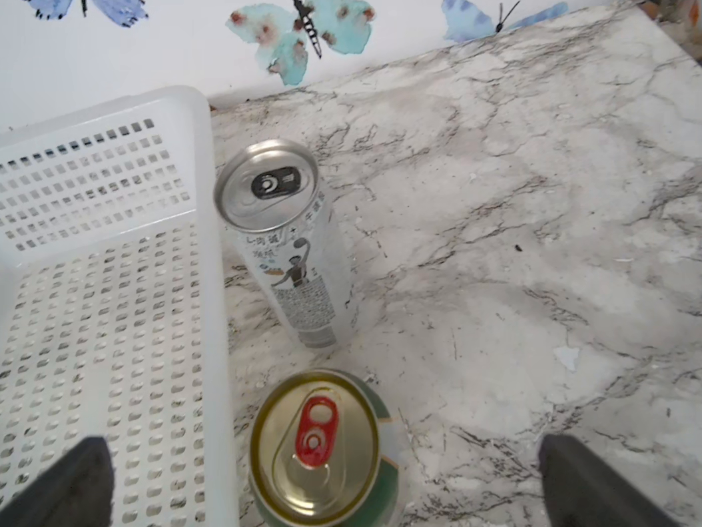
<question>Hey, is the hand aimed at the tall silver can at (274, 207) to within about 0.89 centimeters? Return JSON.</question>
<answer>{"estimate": false}</answer>
